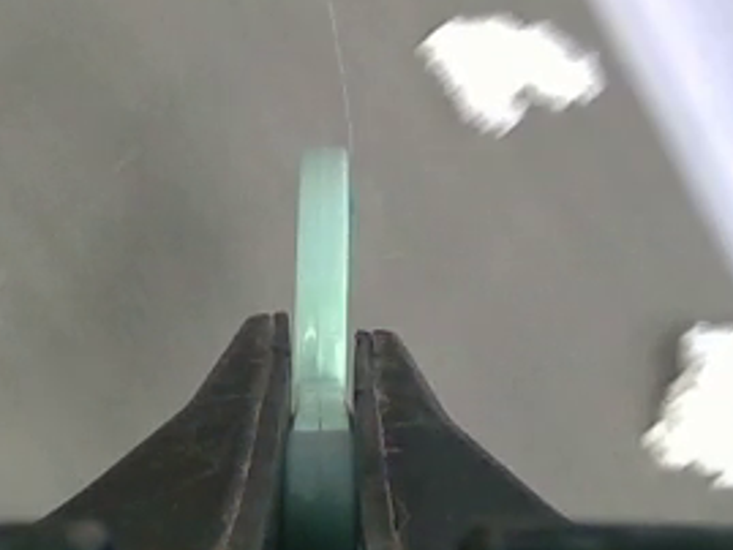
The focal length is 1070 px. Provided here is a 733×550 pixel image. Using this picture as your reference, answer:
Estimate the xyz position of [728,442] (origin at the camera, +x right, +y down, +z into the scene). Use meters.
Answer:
(0.185, 0.085, 0.554)

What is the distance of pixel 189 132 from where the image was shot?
41.0 cm

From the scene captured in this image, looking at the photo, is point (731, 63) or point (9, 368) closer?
point (9, 368)

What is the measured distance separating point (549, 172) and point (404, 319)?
0.113 metres

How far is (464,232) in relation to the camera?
486mm

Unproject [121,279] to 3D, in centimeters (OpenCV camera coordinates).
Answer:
(-9.1, 0.1, 39.3)

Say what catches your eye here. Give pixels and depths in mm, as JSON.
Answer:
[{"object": "green handle", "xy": [328, 240], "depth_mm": 126}]

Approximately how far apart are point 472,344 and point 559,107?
0.421 feet

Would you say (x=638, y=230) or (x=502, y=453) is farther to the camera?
(x=638, y=230)

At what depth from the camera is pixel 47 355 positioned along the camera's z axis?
376mm

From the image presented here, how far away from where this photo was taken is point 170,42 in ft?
1.337

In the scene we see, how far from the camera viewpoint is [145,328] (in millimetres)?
397

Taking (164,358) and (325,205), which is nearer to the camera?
(325,205)

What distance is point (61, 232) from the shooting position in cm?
38.1

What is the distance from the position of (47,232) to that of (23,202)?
0.54 inches

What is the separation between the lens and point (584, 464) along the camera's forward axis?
1.708ft

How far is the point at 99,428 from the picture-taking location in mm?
386
